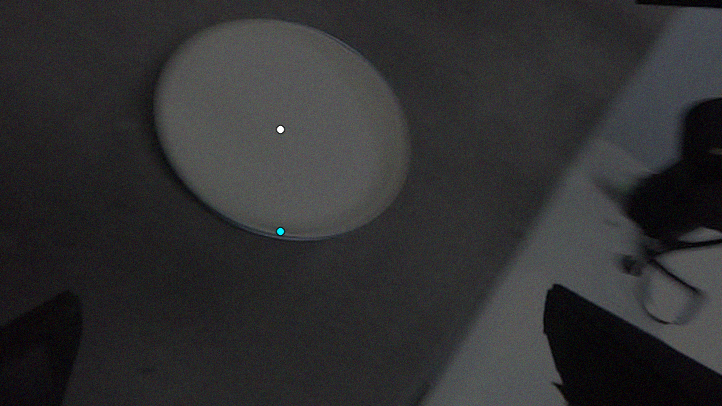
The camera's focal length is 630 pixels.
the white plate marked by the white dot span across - 20.8 centimeters
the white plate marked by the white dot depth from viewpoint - 52.3 centimeters
